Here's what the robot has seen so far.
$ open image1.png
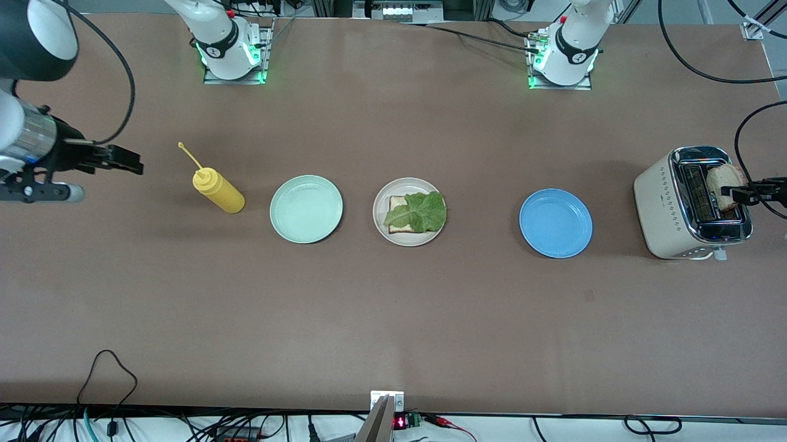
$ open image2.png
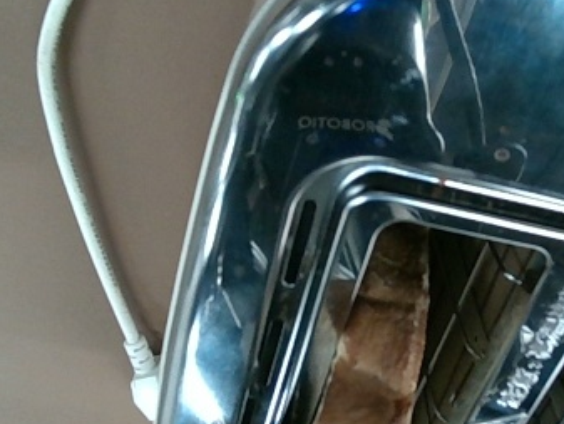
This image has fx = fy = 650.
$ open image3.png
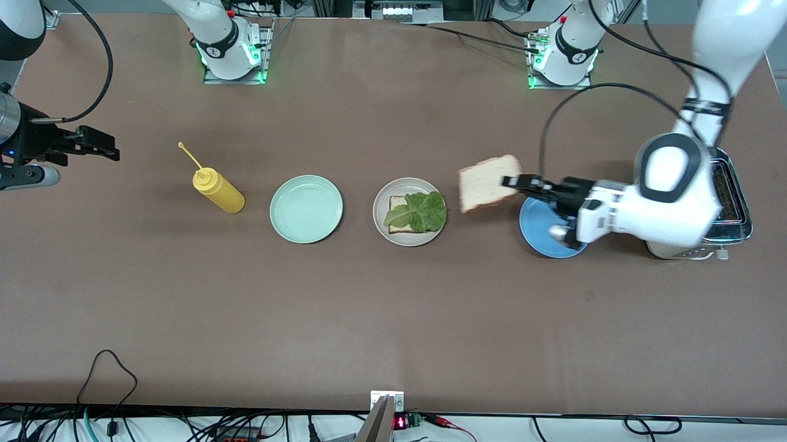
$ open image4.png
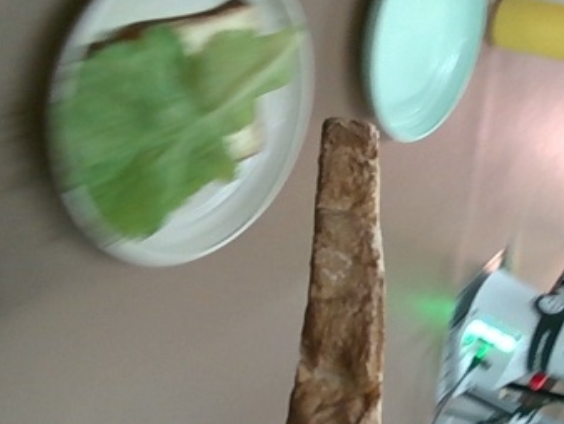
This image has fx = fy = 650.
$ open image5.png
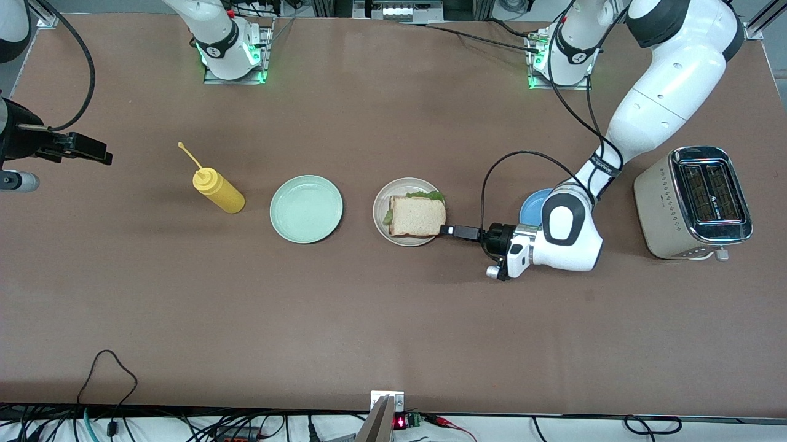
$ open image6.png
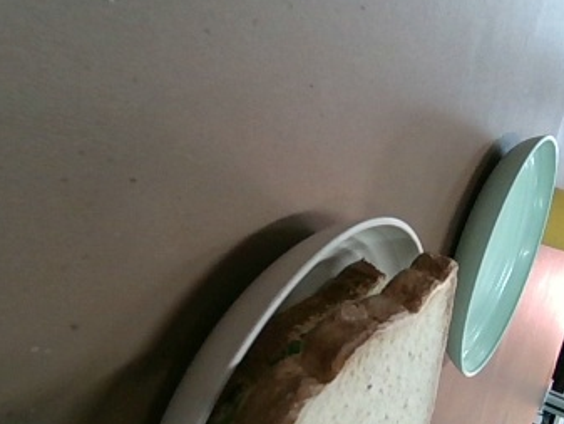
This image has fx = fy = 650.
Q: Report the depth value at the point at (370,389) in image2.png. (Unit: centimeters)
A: 12.9 cm
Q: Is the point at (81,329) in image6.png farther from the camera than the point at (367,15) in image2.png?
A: yes
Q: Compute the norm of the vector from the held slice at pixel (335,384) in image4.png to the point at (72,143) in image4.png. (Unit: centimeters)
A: 26.9 cm
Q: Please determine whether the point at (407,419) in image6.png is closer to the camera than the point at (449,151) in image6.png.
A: yes
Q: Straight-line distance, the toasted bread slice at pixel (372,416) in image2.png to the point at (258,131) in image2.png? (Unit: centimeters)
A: 5.9 cm
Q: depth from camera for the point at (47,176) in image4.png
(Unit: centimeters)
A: 38.5 cm
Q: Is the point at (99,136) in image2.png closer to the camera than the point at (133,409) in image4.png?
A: yes
